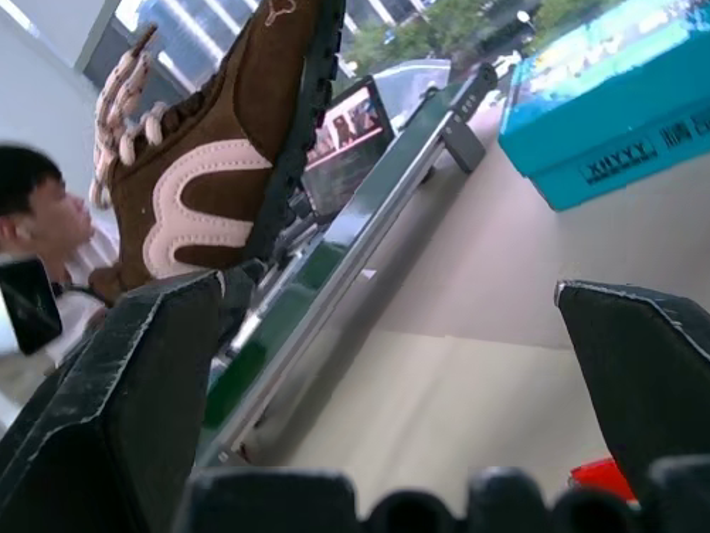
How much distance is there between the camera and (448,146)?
2.105 feet

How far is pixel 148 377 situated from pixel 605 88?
1.332ft

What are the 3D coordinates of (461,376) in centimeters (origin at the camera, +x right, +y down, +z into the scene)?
(7.9, 8.2, 41.9)

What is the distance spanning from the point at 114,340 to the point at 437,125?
61.2 cm

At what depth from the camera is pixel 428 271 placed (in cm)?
56.5

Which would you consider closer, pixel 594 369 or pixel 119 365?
pixel 119 365

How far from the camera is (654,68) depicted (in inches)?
14.55

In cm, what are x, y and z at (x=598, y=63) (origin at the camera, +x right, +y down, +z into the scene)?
(18.2, -15.2, 41.7)

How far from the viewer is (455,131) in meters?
0.64

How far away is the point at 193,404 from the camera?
8.5 centimetres

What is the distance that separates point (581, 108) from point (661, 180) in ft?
0.28

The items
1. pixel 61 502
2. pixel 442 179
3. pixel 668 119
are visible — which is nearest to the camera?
pixel 61 502

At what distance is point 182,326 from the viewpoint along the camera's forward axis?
79mm

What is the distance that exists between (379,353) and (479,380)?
13.4 cm

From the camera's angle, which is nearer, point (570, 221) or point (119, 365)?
point (119, 365)

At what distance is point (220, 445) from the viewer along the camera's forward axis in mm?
461

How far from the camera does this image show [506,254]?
19.44 inches

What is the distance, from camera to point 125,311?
0.07m

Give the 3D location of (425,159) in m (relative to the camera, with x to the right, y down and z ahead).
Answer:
(0.078, -0.118, 0.618)

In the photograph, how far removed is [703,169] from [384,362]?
29.0cm

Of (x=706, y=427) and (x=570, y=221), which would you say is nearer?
(x=706, y=427)

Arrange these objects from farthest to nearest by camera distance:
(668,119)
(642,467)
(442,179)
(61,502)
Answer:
(442,179) → (668,119) → (642,467) → (61,502)

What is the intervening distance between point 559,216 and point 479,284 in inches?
3.49
